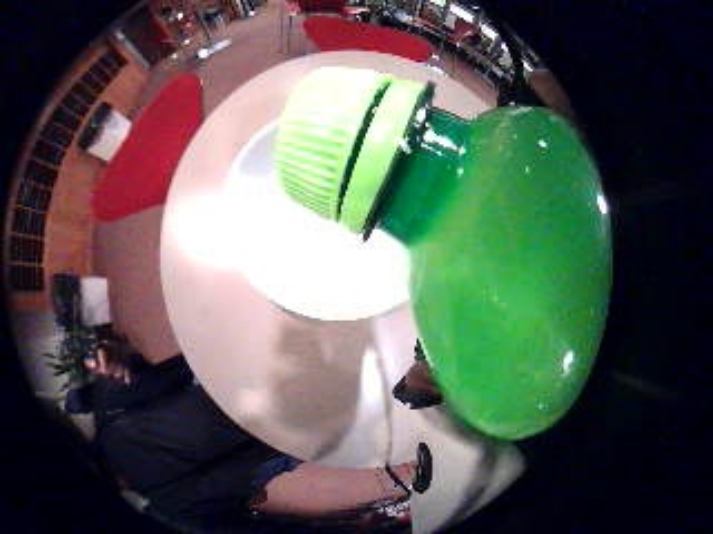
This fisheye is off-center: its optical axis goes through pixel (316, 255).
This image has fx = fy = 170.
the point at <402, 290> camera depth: 13 centimetres
